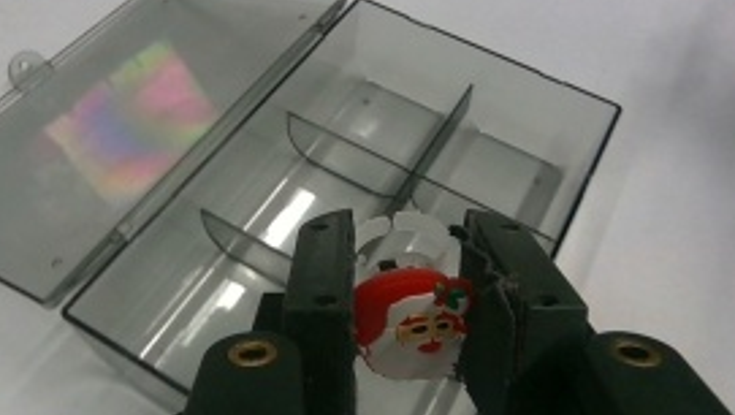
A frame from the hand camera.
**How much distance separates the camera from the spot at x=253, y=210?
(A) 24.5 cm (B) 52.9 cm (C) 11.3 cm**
A

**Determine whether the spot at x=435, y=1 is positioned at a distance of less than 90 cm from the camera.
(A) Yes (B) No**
A

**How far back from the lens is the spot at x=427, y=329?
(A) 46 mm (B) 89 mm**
B

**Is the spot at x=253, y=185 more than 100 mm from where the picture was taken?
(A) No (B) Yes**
B

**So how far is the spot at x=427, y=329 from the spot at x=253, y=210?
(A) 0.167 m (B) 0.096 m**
A

